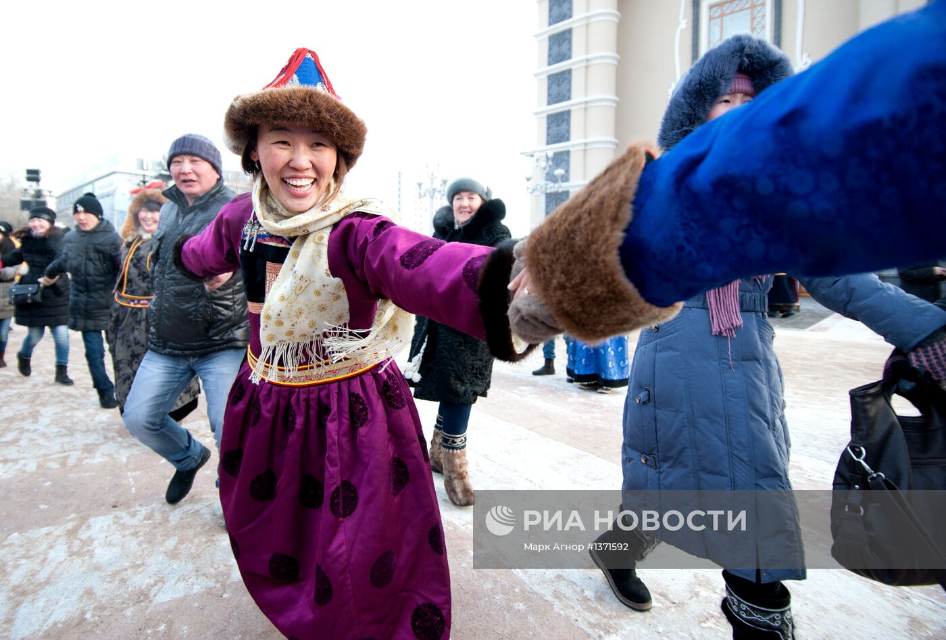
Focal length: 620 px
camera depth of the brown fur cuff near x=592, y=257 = 0.701 meters
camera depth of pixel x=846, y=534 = 1.283 meters
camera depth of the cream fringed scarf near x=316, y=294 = 1.225 meters
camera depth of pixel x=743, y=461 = 1.312 meters
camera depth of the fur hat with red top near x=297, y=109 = 1.316 meters
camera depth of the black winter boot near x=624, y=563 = 1.649 meters
